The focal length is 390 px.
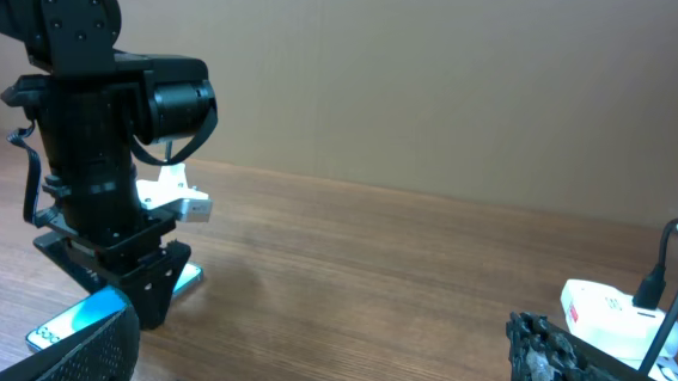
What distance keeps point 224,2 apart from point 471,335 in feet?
1.885

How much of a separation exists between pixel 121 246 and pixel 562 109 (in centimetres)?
55.5

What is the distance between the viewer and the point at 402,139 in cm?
61.2

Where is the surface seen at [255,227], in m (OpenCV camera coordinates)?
(-0.110, 0.049, 0.508)

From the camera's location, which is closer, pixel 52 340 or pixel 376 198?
pixel 52 340

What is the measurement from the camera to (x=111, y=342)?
0.268 ft

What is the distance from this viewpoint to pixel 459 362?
0.327 metres

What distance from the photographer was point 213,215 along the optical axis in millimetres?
530

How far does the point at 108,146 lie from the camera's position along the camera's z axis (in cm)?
25.9

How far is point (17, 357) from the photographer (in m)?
0.302

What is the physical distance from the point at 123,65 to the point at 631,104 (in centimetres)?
59.0

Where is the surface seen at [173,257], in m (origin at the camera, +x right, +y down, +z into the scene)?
(-0.133, 0.054, 0.308)

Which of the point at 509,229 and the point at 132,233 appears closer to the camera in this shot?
the point at 132,233

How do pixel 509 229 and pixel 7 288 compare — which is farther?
pixel 509 229

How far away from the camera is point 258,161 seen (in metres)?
0.694

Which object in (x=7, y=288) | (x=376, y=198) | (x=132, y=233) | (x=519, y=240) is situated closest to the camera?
(x=132, y=233)

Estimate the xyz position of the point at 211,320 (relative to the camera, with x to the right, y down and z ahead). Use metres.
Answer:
(-0.118, 0.120, 0.352)

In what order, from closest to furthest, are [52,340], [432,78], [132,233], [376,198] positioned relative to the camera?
[132,233] < [52,340] < [432,78] < [376,198]

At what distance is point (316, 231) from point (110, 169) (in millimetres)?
284

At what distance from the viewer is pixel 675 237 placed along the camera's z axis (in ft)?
1.780

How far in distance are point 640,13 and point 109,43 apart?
22.63 inches

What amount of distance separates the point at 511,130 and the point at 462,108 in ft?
0.253

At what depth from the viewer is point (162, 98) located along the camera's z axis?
0.267 m
